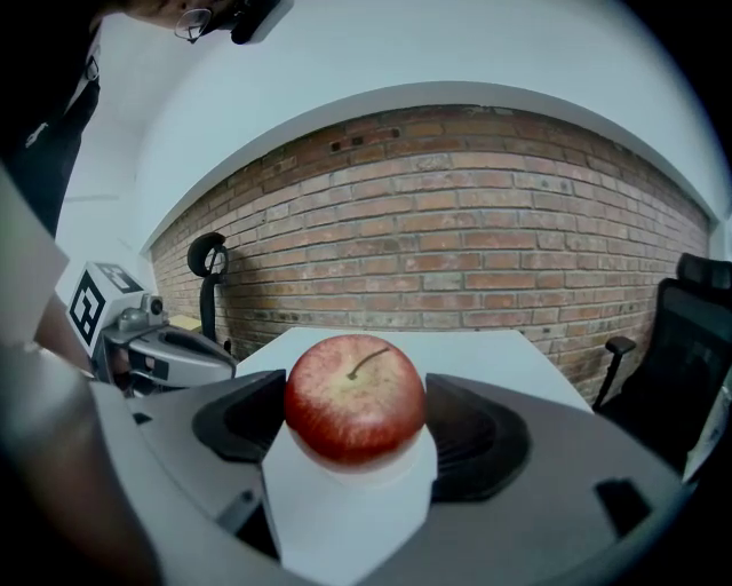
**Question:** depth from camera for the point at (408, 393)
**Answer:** 7.4 cm

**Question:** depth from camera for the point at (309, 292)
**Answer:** 56.4 cm

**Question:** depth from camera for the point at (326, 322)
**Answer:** 57.3 cm

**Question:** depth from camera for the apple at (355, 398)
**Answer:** 6.6 cm

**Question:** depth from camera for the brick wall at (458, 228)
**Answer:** 40.3 cm

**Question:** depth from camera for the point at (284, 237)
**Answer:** 54.2 cm

